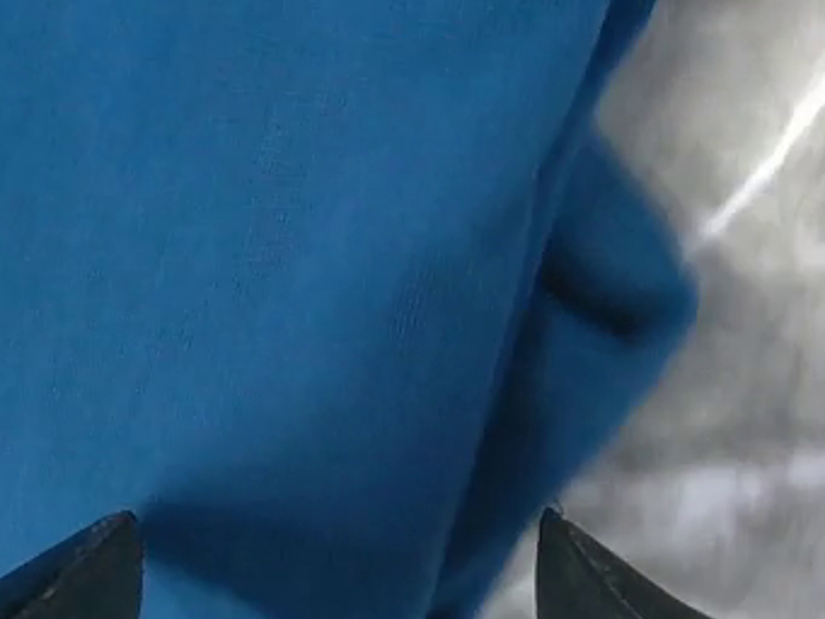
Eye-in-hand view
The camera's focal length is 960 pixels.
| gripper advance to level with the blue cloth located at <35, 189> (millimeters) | 33 |
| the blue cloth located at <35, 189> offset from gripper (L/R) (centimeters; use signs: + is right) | -4.4 |
